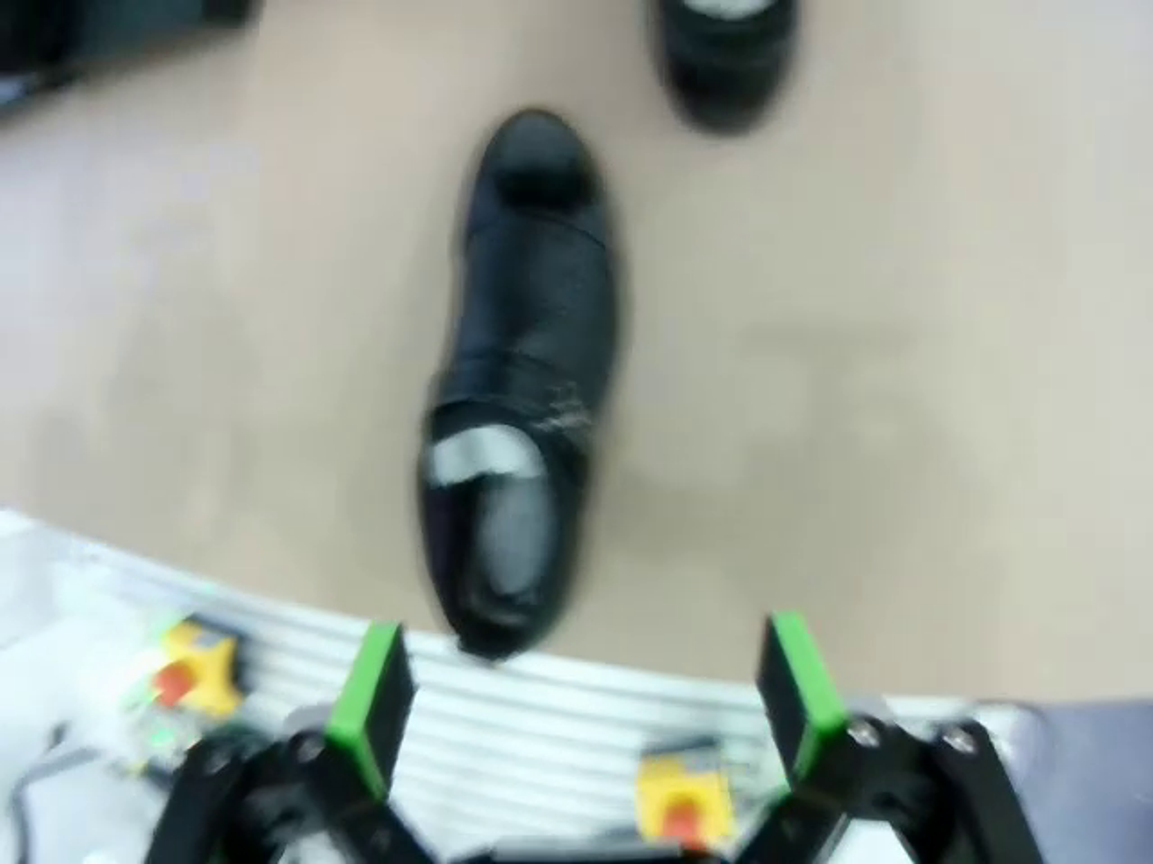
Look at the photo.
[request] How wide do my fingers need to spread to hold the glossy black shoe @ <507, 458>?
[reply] About 0.077 m across.
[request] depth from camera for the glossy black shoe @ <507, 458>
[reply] It's about 0.272 m away.
